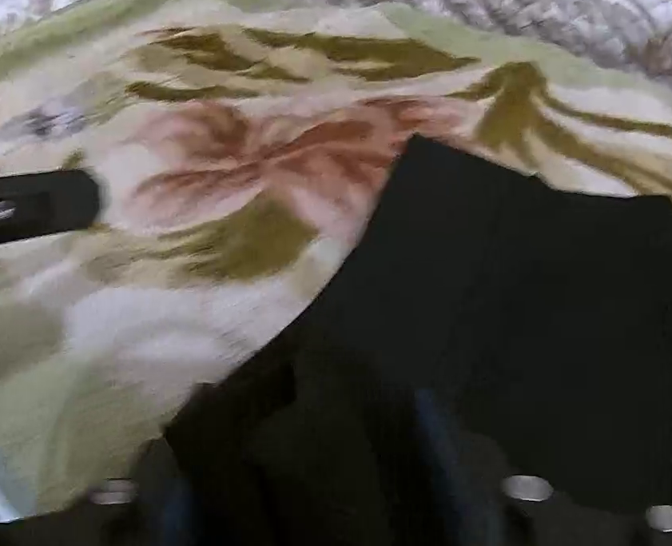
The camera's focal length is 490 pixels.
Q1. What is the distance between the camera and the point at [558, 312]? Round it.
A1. 16 centimetres, roughly.

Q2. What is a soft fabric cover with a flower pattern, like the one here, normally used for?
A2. It is normally used to cover a bed or keep someone warm.

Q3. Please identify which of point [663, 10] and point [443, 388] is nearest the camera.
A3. Point [443, 388] is in front.

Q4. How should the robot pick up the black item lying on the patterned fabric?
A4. Pinch a fold or edge of the black item gently and lift it slowly so the fabric underneath isn't dragged along.

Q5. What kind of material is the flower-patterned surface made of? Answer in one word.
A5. Fabric

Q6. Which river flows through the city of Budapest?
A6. The Danube flows through Budapest.

